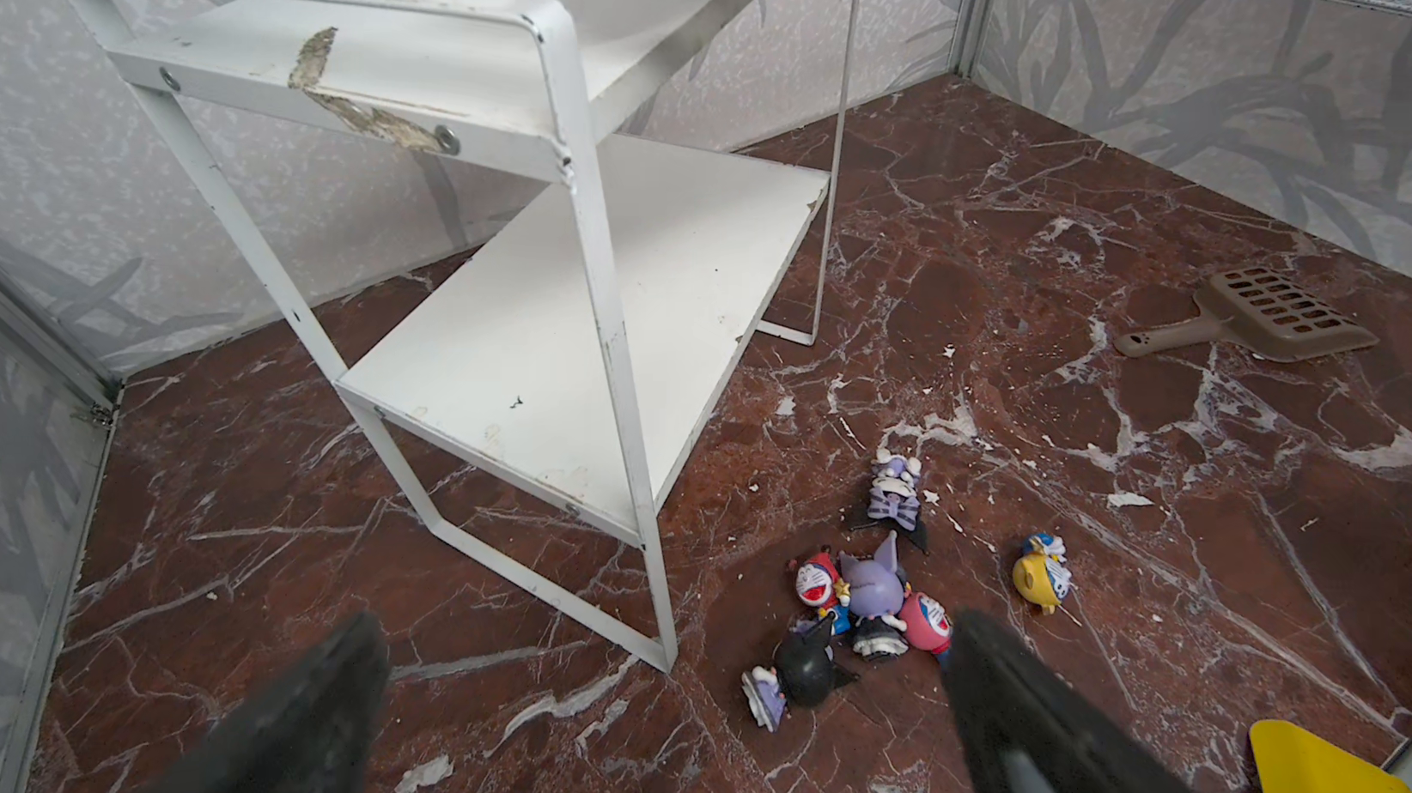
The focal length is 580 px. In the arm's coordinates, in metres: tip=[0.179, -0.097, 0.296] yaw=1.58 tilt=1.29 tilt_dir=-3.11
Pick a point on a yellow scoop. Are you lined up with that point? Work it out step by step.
Yellow scoop: at (1329, 785)
Spot straight below the gripper: below the picture
Gap right in the picture ≈ 0.309 m
Gap up in the picture ≈ 0.025 m
Picture right, in the arm's axes = (cos(yaw), sin(yaw)) = (cos(1.58), sin(1.58)) = (-0.009, 1.000)
Picture up, in the arm's axes = (-sin(yaw), cos(yaw)) = (-1.000, -0.009)
Move = gap right * picture right + gap up * picture up = 0.309 * (-0.009, 1.000) + 0.025 * (-1.000, -0.009) = (-0.028, 0.309) m
Target = tip + move = (0.179, -0.097) + (-0.028, 0.309) = (0.151, 0.212) m
Length of the move = sqrt((-0.028)^2 + 0.309^2) = 0.310 m
Lined up (within 0.02 m)? 0.310 >= 0.02, so no
